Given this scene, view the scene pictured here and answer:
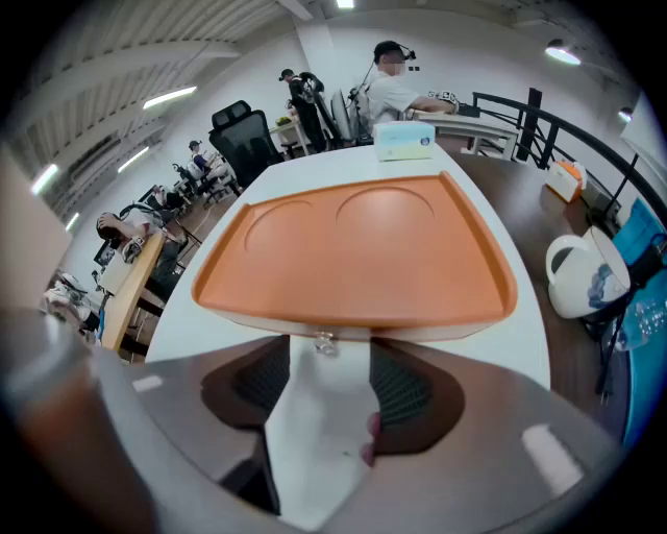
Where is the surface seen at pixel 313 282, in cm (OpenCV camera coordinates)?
(-1.4, 1.1, 10.6)

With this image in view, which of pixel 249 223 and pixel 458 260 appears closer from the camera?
pixel 458 260

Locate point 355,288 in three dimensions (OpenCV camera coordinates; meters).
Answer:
(0.014, 0.015, 0.099)

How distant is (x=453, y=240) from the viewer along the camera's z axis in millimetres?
102

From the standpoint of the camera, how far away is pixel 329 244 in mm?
116

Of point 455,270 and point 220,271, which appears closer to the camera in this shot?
point 455,270

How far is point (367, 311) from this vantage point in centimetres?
9.1

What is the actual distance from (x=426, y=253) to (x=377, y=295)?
45mm

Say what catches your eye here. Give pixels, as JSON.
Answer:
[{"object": "small metal catch", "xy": [326, 342]}]

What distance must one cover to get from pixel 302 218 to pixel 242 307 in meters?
0.089

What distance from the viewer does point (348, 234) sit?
0.382 feet

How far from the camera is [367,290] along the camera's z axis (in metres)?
0.097

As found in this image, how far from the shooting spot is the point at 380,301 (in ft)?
0.302

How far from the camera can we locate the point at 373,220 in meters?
0.117

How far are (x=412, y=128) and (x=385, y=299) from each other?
1.261ft

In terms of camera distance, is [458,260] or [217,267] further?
[217,267]

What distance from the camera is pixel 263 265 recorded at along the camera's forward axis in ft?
0.394

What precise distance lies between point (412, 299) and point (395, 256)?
31 millimetres
